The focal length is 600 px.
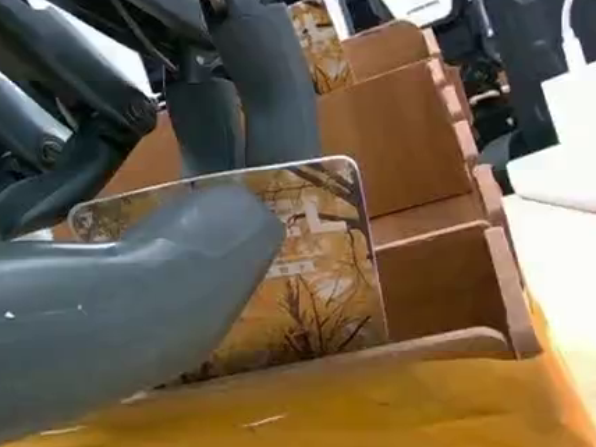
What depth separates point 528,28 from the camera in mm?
1501

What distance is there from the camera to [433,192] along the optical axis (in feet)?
0.795

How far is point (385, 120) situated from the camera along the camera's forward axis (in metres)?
0.238

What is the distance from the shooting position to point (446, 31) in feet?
5.856

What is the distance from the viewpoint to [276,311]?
12.7 cm
